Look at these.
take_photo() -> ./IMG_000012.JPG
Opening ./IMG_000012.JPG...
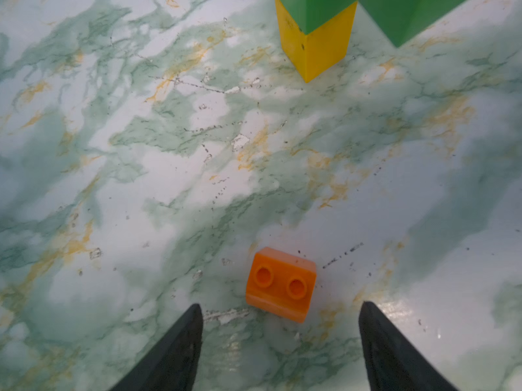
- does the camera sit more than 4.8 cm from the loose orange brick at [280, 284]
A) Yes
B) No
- A) Yes
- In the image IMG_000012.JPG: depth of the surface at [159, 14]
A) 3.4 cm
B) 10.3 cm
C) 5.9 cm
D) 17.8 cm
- D) 17.8 cm
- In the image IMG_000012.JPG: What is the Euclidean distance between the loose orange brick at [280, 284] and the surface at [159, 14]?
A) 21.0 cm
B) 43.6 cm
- A) 21.0 cm
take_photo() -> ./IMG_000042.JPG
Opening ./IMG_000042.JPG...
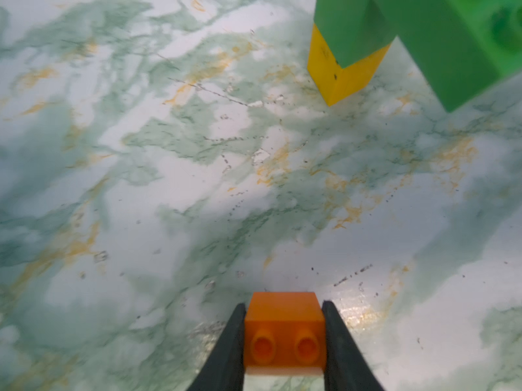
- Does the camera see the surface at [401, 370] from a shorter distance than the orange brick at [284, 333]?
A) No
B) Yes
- A) No
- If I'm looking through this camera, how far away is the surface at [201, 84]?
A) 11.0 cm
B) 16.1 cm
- B) 16.1 cm
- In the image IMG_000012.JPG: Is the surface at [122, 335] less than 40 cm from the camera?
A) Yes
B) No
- A) Yes
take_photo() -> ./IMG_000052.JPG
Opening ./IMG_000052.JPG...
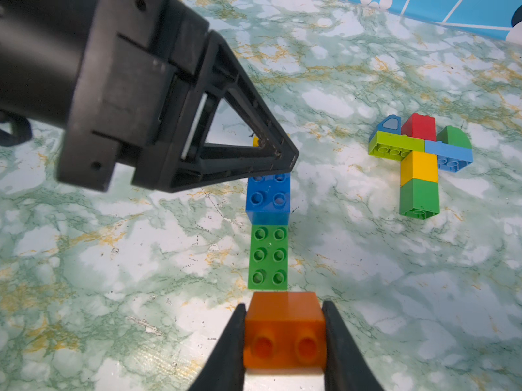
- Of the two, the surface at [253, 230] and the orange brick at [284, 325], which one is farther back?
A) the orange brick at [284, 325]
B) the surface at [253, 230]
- B) the surface at [253, 230]
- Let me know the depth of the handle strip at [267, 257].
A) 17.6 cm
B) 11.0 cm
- A) 17.6 cm
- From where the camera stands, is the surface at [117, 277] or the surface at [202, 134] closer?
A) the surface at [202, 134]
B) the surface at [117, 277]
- A) the surface at [202, 134]
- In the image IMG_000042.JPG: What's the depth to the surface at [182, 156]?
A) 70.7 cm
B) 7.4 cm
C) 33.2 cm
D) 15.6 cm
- D) 15.6 cm
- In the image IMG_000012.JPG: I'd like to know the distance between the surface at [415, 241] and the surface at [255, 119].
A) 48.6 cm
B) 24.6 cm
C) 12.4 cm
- C) 12.4 cm
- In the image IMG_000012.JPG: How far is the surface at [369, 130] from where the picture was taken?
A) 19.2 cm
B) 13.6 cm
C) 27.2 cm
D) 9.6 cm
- B) 13.6 cm
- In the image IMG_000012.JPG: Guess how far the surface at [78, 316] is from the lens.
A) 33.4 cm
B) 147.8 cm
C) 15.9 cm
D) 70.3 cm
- C) 15.9 cm
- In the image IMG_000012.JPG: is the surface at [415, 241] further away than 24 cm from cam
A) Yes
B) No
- B) No
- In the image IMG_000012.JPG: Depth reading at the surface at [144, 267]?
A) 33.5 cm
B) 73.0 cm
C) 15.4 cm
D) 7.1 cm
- C) 15.4 cm
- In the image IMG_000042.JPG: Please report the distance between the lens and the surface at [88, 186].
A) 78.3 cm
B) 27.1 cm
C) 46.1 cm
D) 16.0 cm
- D) 16.0 cm
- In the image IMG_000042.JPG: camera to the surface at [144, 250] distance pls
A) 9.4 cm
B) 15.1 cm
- B) 15.1 cm
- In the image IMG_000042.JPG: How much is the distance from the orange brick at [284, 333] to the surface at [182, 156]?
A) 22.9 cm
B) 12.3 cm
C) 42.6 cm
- B) 12.3 cm
